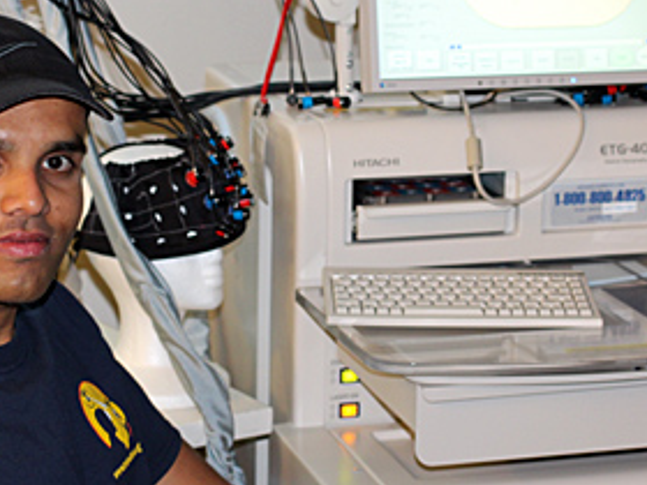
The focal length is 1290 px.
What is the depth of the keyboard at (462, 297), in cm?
170.2
